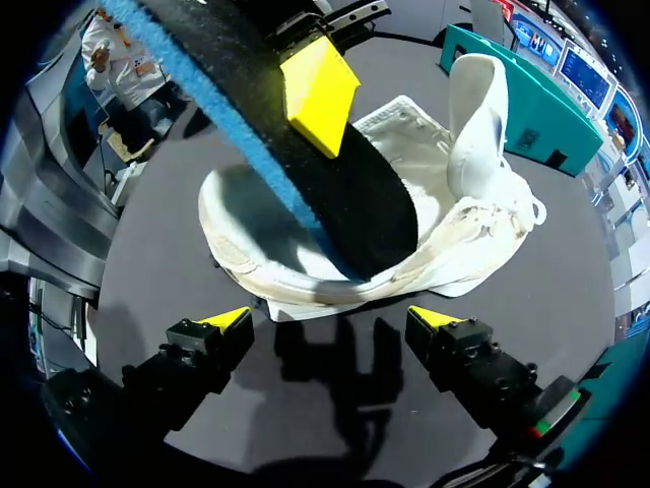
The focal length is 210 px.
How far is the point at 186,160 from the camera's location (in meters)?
0.259

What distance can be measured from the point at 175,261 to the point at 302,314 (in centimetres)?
15.6

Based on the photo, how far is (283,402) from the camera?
5.30 inches

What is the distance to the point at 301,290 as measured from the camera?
9.6cm

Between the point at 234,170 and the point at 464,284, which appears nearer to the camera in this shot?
the point at 234,170

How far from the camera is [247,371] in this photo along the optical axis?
146 mm

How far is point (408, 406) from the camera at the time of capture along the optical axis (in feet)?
0.417

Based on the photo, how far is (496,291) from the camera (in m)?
0.162

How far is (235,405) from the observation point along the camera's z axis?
131 mm

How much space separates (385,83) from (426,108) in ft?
0.324

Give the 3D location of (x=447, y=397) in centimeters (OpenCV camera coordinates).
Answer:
(10.3, 14.1, 12.5)

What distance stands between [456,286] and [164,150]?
46.2 centimetres

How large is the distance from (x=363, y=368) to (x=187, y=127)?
0.449 m

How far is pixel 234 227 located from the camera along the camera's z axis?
0.079 meters

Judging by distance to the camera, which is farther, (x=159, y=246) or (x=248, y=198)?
(x=159, y=246)

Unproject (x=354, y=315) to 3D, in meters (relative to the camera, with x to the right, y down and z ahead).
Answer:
(0.021, 0.066, 0.165)

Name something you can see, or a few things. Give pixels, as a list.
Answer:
- shoe (458, 234)

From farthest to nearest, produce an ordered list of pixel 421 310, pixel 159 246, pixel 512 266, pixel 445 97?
pixel 445 97 > pixel 159 246 > pixel 512 266 > pixel 421 310
